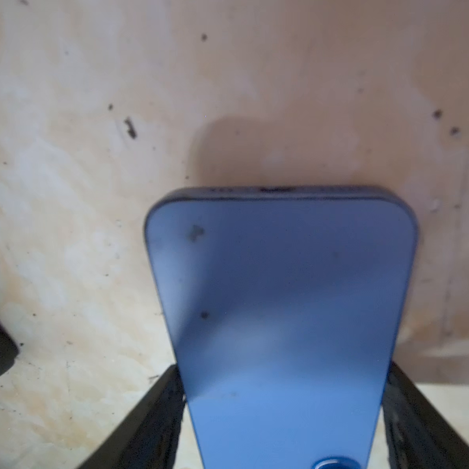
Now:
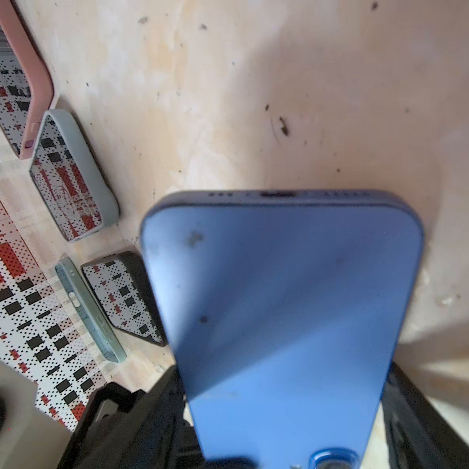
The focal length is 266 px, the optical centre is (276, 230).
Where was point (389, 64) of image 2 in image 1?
[219, 90]
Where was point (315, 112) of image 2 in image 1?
[160, 121]
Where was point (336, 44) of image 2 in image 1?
[173, 61]
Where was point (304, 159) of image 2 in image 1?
[153, 164]
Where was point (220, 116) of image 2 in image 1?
[55, 107]
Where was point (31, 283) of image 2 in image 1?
out of view
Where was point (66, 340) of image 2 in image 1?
out of view
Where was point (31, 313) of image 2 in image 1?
out of view
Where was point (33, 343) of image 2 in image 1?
out of view
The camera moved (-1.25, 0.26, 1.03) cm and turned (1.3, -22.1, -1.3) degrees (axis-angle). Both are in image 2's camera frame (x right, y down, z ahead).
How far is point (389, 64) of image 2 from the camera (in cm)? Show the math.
In image 1: (219, 90)
Lens distortion: small, but non-square pixels can throw off triangulation
Depth ≈ 6.0 cm
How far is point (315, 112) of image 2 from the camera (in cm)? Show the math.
In image 1: (160, 121)
Lens distortion: small, but non-square pixels can throw off triangulation
Depth ≈ 7.5 cm
